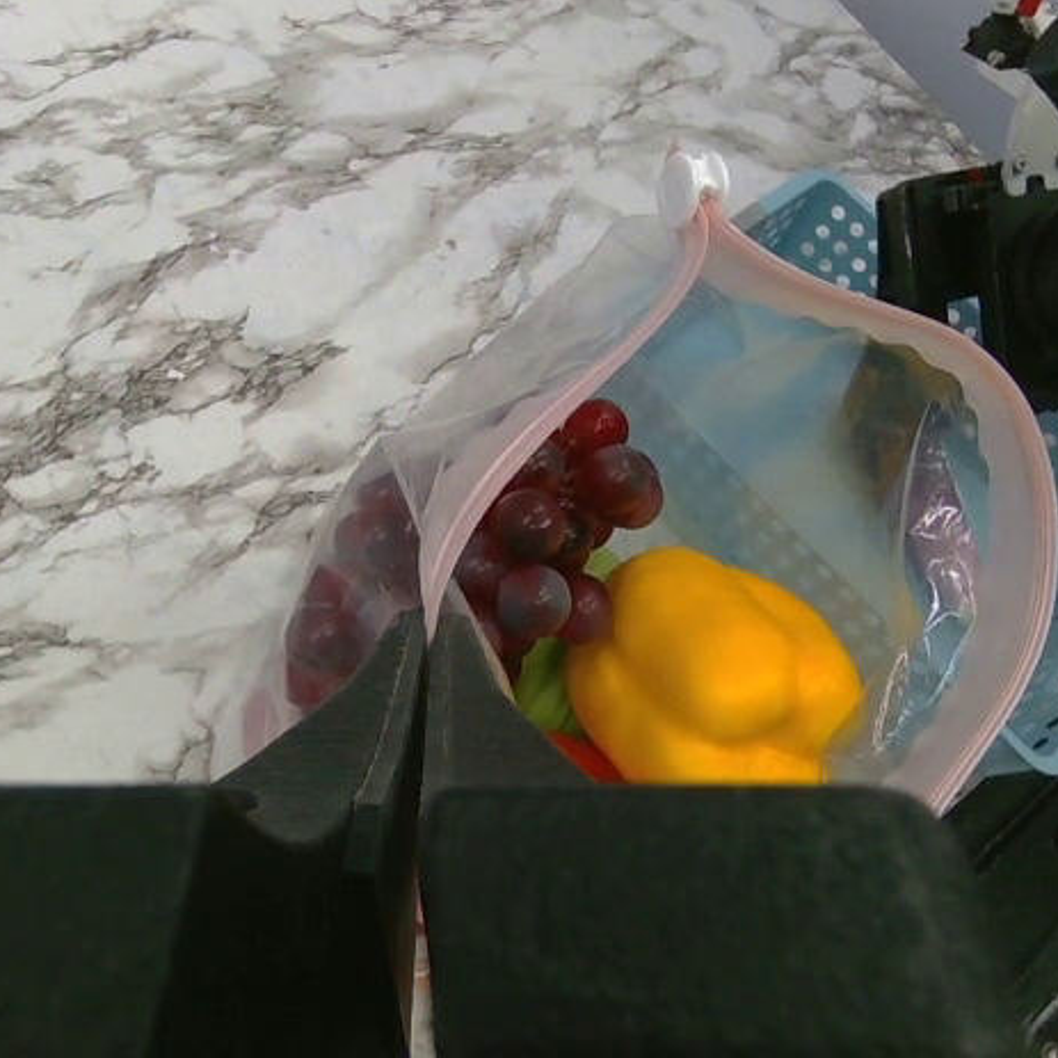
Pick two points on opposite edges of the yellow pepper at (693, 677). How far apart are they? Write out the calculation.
Physical span ≈ 6.5 cm
Endpoints: (611, 638), (831, 744)
Span in pixels = √((831 − 611)² + (744 − 638)²) = 244 px
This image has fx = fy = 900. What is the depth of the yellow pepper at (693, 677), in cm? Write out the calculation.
Distance from the camera = focal length × physical span ÷ span in pixels = 900 × 6.5 ÷ 244 = 24.0 cm
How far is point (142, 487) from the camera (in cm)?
43.6
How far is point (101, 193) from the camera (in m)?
0.501
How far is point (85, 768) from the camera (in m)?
0.379
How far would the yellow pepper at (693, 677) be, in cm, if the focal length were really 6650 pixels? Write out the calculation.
Distance from the camera = focal length × physical span ÷ span in pixels = 6650 × 6.5 ÷ 244 = 177.2 cm
